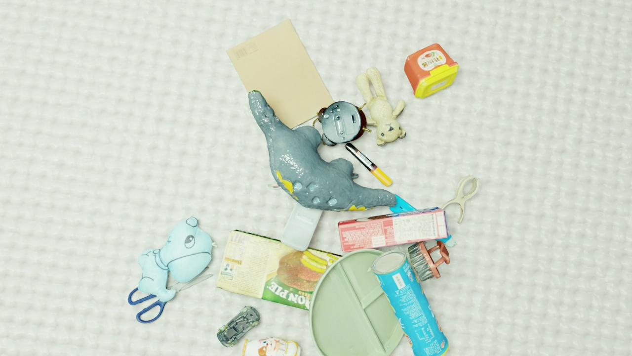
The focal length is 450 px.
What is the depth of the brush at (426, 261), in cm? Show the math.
Opposite edges: (410, 260), (449, 260)
Physical size across the line of sight ~ 7.4 cm
Size in the image = 449 - 410 = 39 px
Distance from the camera = focal length * physical size / size in the image = 450 * 7.4 / 39 = 85.4 cm
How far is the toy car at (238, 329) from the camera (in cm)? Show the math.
Opposite edges: (220, 342), (257, 311)
Physical size across the line of sight ~ 9.5 cm
Size in the image = sqrt((257 - 220)**2 + (342 - 311)**2) = 48 px
Distance from the camera = focal length * physical size / size in the image = 450 * 9.5 / 48 = 89.1 cm
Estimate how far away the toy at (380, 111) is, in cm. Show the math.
Opposite edges: (373, 67), (393, 141)
Physical size across the line of sight ~ 15.5 cm
Size in the image = sqrt((393 - 373)**2 + (141 - 67)**2) = 77 px
Distance from the camera = focal length * physical size / size in the image = 450 * 15.5 / 77 = 90.6 cm
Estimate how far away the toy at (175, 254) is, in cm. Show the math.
Opposite edges: (140, 290), (207, 233)
Physical size across the line of sight ~ 17.1 cm
Size in the image = sqrt((207 - 140)**2 + (290 - 233)**2) = 88 px
Distance from the camera = focal length * physical size / size in the image = 450 * 17.1 / 88 = 87.4 cm
